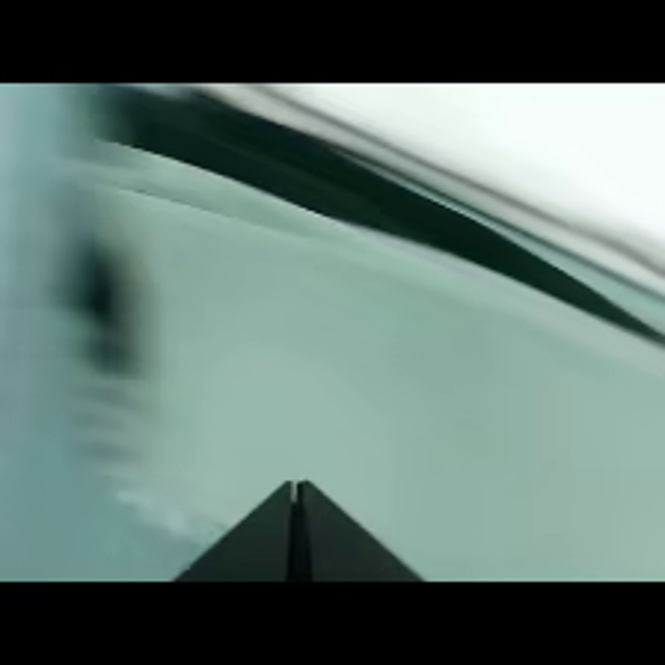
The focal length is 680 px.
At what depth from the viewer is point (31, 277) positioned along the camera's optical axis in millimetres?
438

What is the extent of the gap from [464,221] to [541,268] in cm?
5.0

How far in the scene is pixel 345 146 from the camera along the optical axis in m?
0.384

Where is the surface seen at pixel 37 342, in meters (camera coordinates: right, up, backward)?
(-0.165, 0.017, -0.447)

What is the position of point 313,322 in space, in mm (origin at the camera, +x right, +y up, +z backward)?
(15, 28, -408)

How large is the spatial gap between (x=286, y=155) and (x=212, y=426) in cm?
17.2

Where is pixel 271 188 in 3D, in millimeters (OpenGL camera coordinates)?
(-10, 106, -397)

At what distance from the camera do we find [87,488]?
0.469 m

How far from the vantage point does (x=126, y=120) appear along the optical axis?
40.4 cm

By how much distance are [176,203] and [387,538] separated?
9.61 inches

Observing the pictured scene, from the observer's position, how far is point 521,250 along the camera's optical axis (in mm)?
378

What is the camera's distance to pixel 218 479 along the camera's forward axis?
1.448ft

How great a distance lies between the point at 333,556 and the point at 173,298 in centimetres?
30.3

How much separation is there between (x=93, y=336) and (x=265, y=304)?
0.382 ft

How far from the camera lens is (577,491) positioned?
1.306 ft

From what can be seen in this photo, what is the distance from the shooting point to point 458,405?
401 millimetres

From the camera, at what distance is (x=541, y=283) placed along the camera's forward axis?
379 mm

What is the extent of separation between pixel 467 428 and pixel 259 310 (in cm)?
14.3
